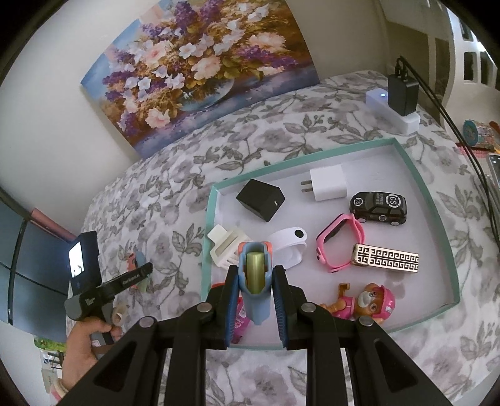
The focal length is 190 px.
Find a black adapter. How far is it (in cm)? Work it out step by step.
Pixel: (257, 196)
Opposite edges: (245, 185), (277, 209)
Span in the image = √((277 − 245)² + (209 − 185)²) = 40 px
Actual span ≈ 5.7 cm
Distance from the camera = focal length × actual span / span in the image = 190 × 5.7 / 40 = 27.1 cm
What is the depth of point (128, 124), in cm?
44.8
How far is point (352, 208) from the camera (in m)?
0.205
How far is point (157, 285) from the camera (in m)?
0.294
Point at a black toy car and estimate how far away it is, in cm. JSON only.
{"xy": [377, 206], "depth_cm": 17.9}
